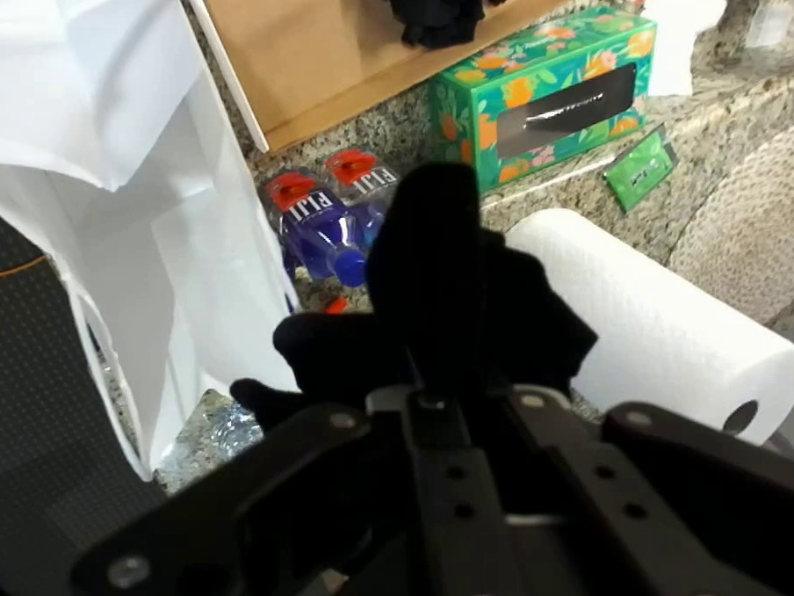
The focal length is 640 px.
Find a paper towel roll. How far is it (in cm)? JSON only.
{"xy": [682, 357], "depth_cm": 52.7}
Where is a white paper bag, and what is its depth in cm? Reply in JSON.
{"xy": [85, 139], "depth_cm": 30.1}
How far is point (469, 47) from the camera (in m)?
0.658
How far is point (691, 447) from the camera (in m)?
0.112
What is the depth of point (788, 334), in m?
1.111
